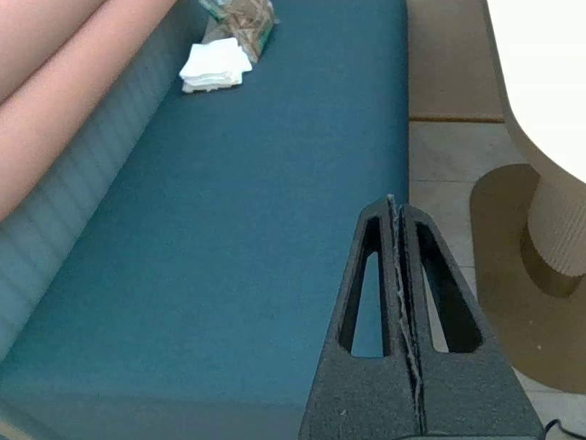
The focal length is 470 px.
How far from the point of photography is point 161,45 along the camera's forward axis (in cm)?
101.3

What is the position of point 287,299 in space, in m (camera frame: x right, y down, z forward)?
(-0.005, 0.108, 0.641)

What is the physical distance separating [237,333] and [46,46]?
0.45 m

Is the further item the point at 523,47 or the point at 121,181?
the point at 121,181

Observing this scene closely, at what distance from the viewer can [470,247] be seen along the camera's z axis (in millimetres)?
1230

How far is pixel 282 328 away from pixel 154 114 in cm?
58.9

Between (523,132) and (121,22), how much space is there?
2.218 ft

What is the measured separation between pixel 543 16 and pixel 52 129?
2.047 feet

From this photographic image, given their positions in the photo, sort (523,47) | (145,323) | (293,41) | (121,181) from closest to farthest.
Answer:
(523,47)
(145,323)
(121,181)
(293,41)

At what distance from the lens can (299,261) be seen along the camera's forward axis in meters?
0.68

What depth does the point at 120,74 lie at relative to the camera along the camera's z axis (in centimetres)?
90.2

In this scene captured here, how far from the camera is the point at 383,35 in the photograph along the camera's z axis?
3.664ft

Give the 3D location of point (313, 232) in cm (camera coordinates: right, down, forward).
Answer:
(3.4, 1.9, 71.6)

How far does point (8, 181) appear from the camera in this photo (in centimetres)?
59.9

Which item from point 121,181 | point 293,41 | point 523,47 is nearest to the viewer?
point 523,47

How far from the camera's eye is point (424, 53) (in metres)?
1.51

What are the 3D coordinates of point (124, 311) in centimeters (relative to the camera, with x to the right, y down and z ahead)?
(-22.8, 12.5, 67.0)

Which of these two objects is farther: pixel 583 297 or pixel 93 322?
pixel 583 297

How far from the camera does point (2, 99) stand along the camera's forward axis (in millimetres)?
608

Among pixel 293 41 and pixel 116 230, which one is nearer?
pixel 116 230

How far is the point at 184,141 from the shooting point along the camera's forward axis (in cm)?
92.1

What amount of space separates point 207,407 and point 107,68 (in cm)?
52.9

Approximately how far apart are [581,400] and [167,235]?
892 mm
